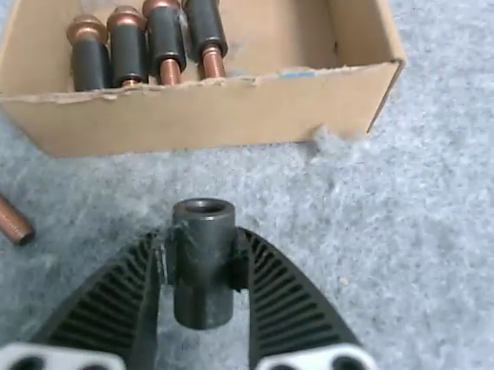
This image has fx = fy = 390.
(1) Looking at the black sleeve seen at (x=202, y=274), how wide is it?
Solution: 1.6 centimeters
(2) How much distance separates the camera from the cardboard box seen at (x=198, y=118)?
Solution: 15.6 centimeters
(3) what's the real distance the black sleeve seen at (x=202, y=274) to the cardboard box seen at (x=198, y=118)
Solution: 6.7 centimeters
